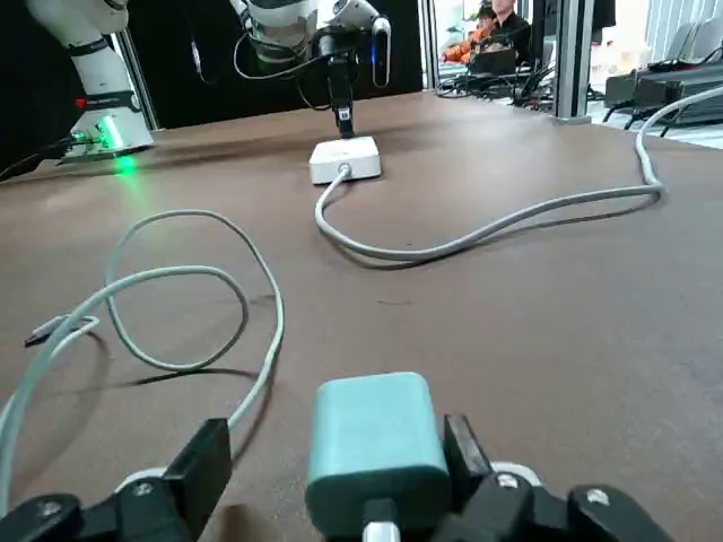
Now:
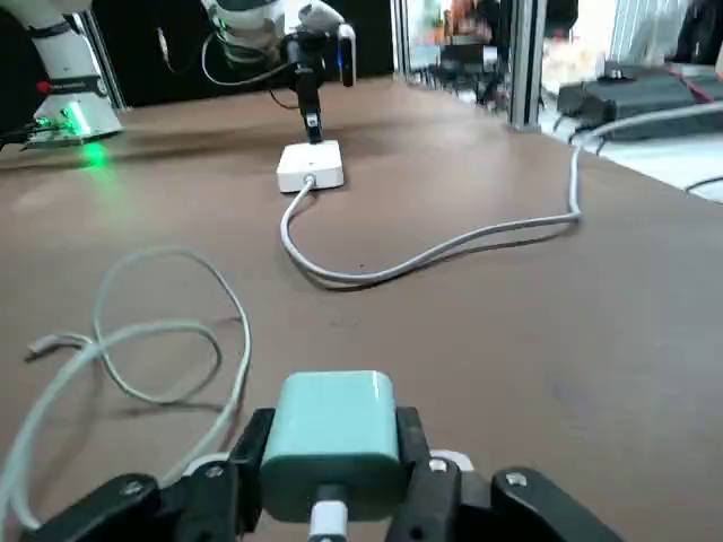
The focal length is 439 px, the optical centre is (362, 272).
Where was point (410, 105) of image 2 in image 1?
[444, 110]
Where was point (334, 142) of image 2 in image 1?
[369, 137]
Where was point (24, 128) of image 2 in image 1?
[60, 141]
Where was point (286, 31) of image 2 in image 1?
[319, 26]
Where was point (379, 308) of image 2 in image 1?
[433, 285]
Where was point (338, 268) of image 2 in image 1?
[383, 246]
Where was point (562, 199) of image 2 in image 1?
[633, 175]
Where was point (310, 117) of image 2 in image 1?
[342, 111]
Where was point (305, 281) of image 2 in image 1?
[345, 261]
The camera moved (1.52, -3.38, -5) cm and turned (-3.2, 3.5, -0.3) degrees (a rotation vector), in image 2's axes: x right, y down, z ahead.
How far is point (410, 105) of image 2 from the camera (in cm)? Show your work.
Match in image 1: (444, 110)
Lens distortion: small
Corrected for the turn = (444, 110) rotated by (3.2, -3.5, 0.3) degrees = (419, 84)
Parallax in y = 84 - 105 = -21 px
Pixels from centre = 84 - 272 = -188 px
Depth = (focal length · move down - pixels from centre · move ahead) / parallax = (439 · (-3.38) - (-188) · (-5)) / (-21) = (-1483.82 - 940) / (-21) = -2423.82 / (-21) = 115.4 cm
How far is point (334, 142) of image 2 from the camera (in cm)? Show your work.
Match in image 1: (369, 137)
Lens distortion: small
Corrected for the turn = (369, 137) rotated by (3.2, -3.5, 0.3) degrees = (343, 109)
Parallax in y = 109 - 142 = -33 px
Pixels from centre = 109 - 272 = -163 px
Depth = (focal length · move down - pixels from centre · move ahead) / parallax = (439 · (-3.38) - (-163) · (-5)) / (-33) = (-1483.82 - 815) / (-33) = -2298.82 / (-33) = 69.7 cm
